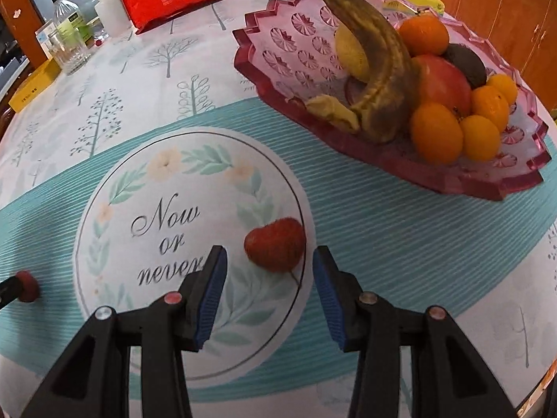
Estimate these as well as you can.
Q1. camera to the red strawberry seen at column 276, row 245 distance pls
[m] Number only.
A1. 0.120

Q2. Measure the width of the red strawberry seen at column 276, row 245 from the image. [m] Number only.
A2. 0.032

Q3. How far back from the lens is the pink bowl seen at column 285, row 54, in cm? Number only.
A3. 18.1

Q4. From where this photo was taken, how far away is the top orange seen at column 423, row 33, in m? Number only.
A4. 0.129

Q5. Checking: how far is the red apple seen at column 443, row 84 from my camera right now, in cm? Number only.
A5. 12.1

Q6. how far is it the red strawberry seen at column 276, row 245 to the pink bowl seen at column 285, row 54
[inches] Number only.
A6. 6.1

